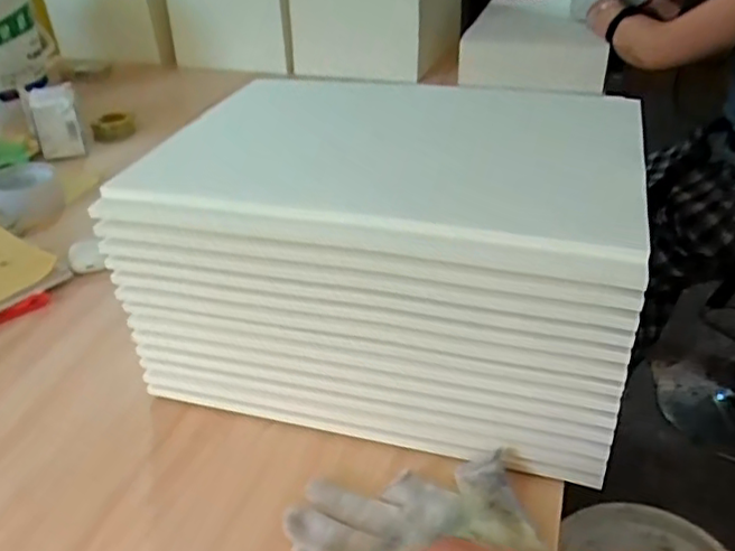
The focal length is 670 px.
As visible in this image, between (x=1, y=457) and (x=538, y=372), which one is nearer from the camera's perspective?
(x=538, y=372)

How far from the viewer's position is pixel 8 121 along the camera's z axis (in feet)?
3.690

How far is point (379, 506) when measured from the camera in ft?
1.533

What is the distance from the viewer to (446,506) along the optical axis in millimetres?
460

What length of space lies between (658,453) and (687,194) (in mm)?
635

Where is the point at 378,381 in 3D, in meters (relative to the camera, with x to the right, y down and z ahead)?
(0.008, 0.077, 0.490)

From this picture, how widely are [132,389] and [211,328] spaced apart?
0.119m

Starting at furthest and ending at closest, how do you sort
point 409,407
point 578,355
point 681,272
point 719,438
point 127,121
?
point 719,438 > point 681,272 > point 127,121 > point 409,407 > point 578,355

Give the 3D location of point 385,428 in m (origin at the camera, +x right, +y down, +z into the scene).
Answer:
(0.014, 0.116, 0.512)

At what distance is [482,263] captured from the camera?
1.335 ft

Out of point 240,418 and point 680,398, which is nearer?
point 240,418

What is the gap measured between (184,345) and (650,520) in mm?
645

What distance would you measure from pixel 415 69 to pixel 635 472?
1037mm

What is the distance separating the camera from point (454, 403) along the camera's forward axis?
47.9 centimetres

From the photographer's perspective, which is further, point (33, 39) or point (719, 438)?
point (719, 438)

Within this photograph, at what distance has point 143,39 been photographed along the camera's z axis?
1.447 metres

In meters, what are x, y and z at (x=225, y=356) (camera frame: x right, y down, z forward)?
(-0.110, 0.063, 0.523)

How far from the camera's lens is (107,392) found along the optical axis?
57.5cm

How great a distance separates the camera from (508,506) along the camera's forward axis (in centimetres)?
45.8

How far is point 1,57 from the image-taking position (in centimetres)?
112.2

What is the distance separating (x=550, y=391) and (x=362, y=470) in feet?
0.534

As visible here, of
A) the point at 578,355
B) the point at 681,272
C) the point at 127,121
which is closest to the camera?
the point at 578,355

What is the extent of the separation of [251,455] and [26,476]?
0.170 meters
